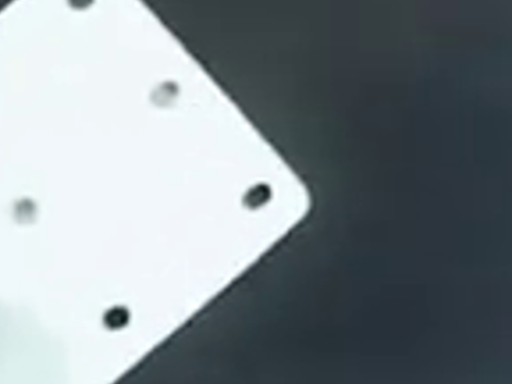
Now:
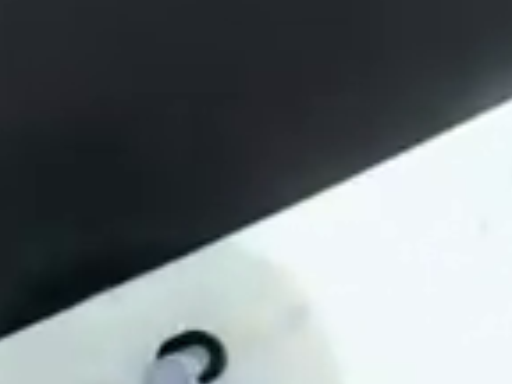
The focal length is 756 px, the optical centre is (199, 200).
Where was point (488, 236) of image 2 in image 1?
[54, 27]
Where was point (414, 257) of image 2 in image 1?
[24, 43]
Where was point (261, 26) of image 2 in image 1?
out of view
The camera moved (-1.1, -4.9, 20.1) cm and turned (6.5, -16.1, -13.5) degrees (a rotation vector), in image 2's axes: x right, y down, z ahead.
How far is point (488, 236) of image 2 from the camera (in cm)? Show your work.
In image 1: (54, 27)
Lens distortion: too large to triangulate
Estimated depth ~ 13.8 cm
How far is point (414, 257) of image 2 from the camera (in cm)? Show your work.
In image 1: (24, 43)
Lens distortion: too large to triangulate
Estimated depth ~ 13.9 cm
